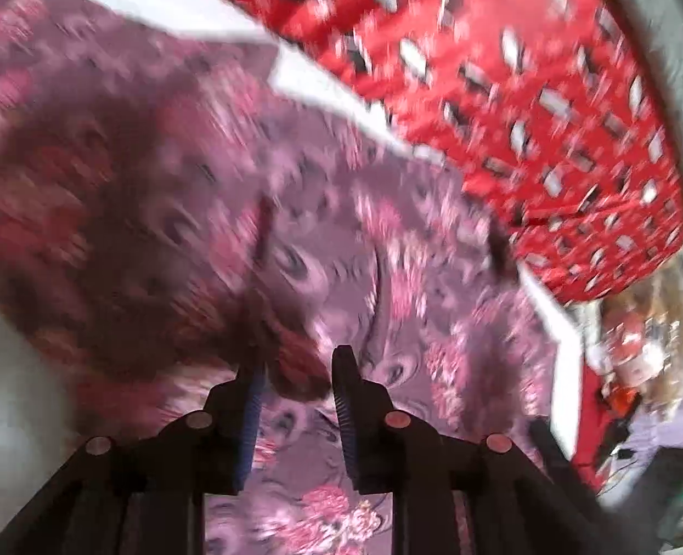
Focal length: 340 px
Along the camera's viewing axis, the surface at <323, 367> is 15.2 cm out.
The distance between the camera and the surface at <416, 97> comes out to 31.4 cm.
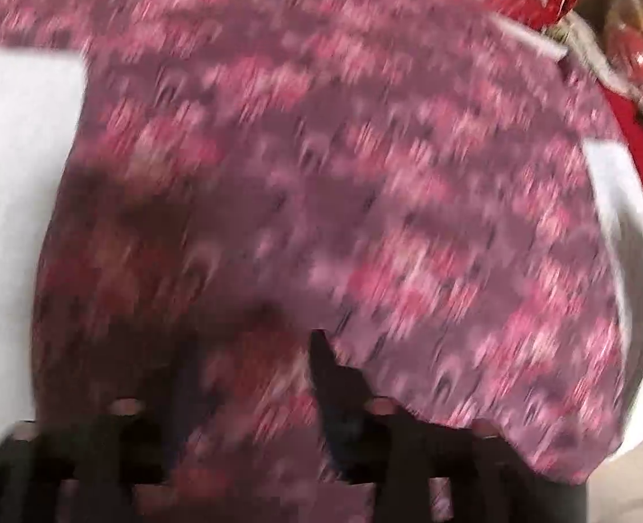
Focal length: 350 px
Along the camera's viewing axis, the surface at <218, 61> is 19.8 cm out.
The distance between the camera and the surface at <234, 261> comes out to 16.2 cm.
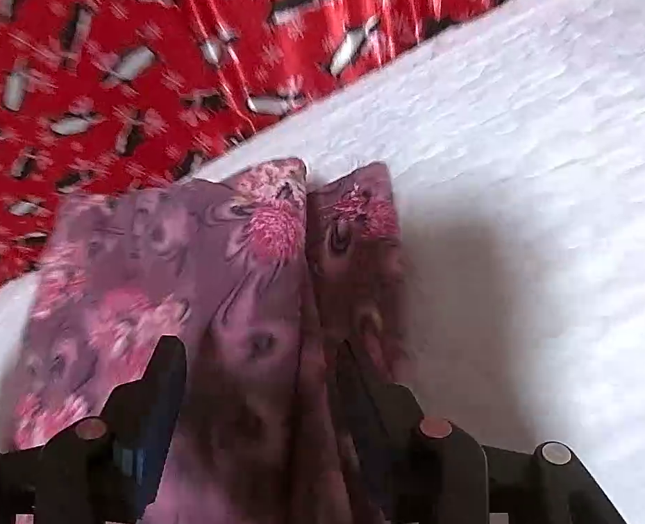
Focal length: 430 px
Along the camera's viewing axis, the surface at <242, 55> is 29.3 cm out.
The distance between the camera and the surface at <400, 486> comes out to 7.2 cm.
